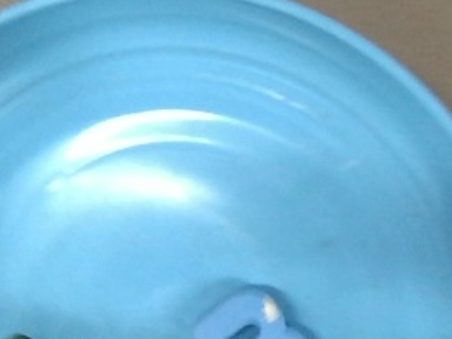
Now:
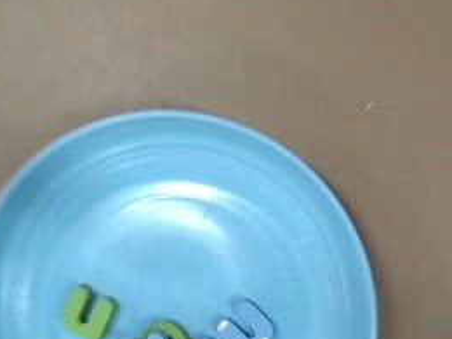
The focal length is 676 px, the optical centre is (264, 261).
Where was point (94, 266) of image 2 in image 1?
[22, 303]
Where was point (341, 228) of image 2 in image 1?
[420, 118]
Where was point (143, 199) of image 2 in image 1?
[68, 168]
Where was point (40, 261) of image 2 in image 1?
out of view
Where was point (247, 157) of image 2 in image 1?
[218, 41]
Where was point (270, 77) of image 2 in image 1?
out of view
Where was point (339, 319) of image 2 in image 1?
out of view
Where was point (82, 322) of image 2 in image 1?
out of view
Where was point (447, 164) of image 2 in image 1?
out of view
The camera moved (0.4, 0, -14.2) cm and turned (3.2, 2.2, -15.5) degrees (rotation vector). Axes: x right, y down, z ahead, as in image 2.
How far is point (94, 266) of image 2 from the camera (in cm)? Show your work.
Match in image 1: (22, 303)
Lens distortion: small
Corrected for the turn = (22, 303) rotated by (-3.2, -2.2, 15.5) degrees = (-16, 270)
Parallax in x = -16 − 94 = -110 px
Pixels from centre = -16 − 264 = -280 px
Depth = (focal length × move right − pixels from centre × move ahead) ÷ parallax = (676 × 0.4 − (-280) × (-14.2)) ÷ (-110) = (270.4 − 3976) ÷ (-110) = -3705.6 ÷ (-110) = 33.7 cm
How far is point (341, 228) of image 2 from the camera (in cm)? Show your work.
Match in image 1: (420, 118)
Lens distortion: small
Corrected for the turn = (420, 118) rotated by (-3.2, -2.2, 15.5) degrees = (419, 200)
Parallax in x = 419 − 341 = 78 px
Pixels from centre = 419 − 264 = 155 px
Depth = (focal length × move right − pixels from centre × move ahead) ÷ parallax = (676 × 0.4 − 155 × (-14.2)) ÷ 78 = (270.4 − (-2201)) ÷ 78 = 2471.4 ÷ 78 = 31.7 cm
